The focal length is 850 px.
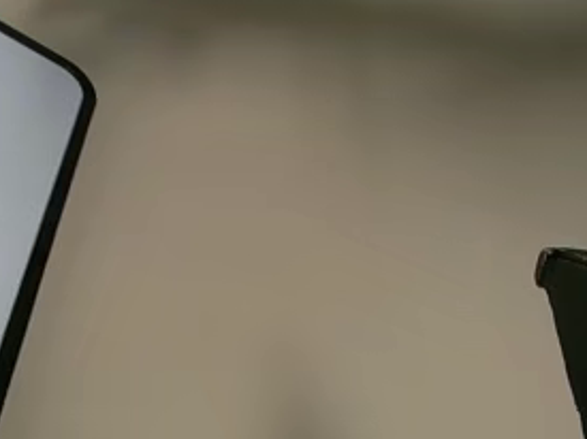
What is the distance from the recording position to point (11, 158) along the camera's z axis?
22.4 cm

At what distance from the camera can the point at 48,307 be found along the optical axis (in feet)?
0.684

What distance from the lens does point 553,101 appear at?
0.943 ft

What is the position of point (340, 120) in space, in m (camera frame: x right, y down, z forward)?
(0.015, -0.033, 0.279)

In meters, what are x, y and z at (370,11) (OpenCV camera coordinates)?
(0.029, -0.082, 0.335)

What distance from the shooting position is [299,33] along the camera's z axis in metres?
0.324

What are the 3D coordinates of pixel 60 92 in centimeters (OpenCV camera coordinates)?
(-7.2, -4.0, 25.5)

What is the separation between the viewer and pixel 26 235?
0.210 metres

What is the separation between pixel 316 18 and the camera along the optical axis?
333 mm

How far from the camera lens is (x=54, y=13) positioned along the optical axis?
338 millimetres

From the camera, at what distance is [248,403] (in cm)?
18.9

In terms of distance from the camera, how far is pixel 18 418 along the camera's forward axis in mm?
181
